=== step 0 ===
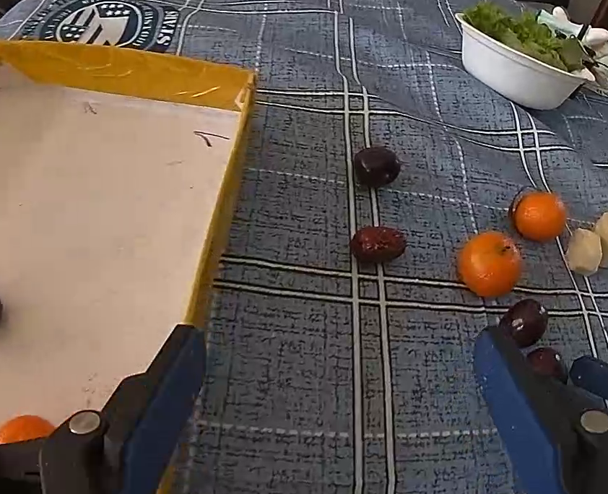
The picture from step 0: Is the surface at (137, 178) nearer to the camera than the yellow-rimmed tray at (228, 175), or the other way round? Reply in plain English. Between the yellow-rimmed tray at (228, 175) and the surface at (137, 178), the one closer to the camera is the yellow-rimmed tray at (228, 175).
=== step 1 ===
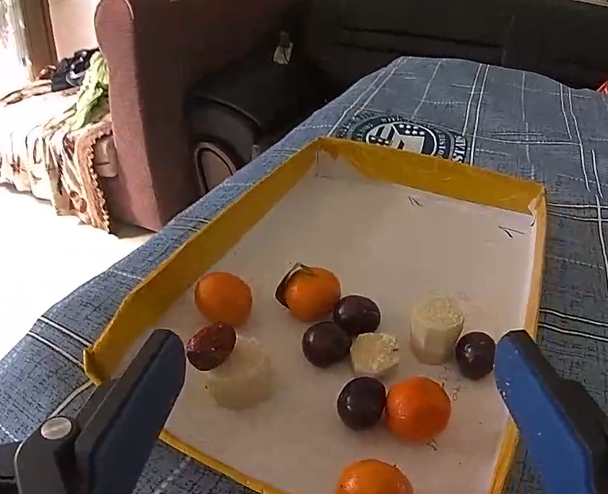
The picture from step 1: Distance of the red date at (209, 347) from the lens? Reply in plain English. The picture puts the red date at (209, 347) at a depth of 8.7 in.
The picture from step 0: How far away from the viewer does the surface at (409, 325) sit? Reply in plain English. From the look of it, the surface at (409, 325) is 8.8 in from the camera.
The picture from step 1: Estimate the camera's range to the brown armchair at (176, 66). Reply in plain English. Looking through the camera, the brown armchair at (176, 66) is about 52.4 in away.
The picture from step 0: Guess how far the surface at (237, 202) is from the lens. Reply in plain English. The camera is separated from the surface at (237, 202) by 10.0 in.
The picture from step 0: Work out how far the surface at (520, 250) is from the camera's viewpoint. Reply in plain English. Looking through the camera, the surface at (520, 250) is about 10.6 in away.
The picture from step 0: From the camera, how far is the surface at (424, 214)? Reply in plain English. The surface at (424, 214) is at a depth of 10.8 in.
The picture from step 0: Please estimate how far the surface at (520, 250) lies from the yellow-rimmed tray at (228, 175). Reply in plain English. The estimated distance from the yellow-rimmed tray at (228, 175) to the surface at (520, 250) is 7.6 in.
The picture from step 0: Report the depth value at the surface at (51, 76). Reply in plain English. The scene depth at the surface at (51, 76) is 10.7 in.
